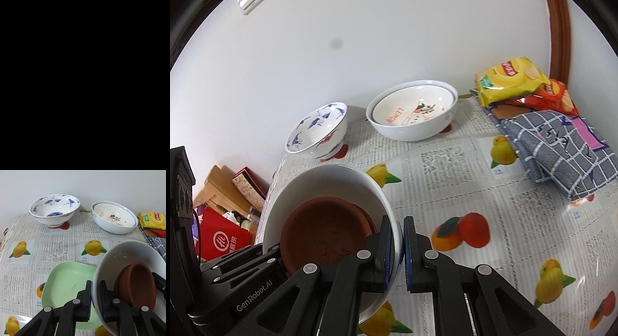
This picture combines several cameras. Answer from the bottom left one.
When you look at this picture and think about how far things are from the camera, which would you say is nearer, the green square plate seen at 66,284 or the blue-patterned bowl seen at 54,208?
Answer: The green square plate is closer.
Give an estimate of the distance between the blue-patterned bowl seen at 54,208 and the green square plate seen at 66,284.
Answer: I get 31.6 centimeters.
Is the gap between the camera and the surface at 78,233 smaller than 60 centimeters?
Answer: yes
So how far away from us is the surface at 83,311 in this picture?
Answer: The surface at 83,311 sits about 6.6 centimeters away.
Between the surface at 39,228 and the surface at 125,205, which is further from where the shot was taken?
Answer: I think the surface at 125,205.
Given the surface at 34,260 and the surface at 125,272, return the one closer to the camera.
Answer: The surface at 125,272.
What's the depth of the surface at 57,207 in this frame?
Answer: The camera is 36.3 centimeters from the surface at 57,207.
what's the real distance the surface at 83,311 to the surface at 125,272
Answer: They're about 6.0 centimeters apart.
